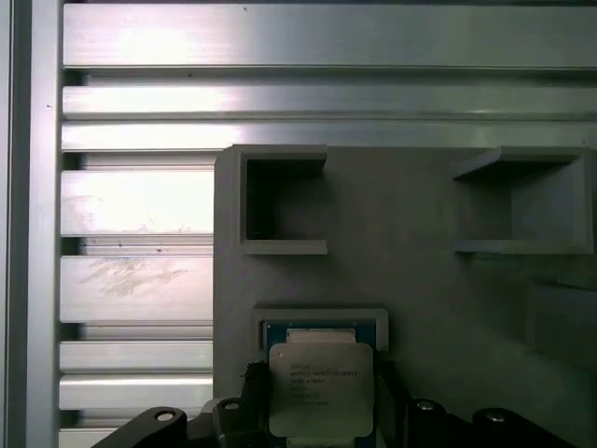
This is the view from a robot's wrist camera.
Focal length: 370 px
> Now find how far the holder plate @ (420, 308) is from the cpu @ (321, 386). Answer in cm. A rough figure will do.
Around 6cm
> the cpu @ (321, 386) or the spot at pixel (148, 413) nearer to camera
The spot at pixel (148, 413)
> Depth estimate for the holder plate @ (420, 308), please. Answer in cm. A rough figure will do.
Around 17cm
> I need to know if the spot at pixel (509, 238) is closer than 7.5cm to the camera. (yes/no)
No
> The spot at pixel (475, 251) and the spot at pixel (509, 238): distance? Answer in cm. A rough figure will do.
Around 3cm
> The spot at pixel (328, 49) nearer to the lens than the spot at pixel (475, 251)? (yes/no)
No
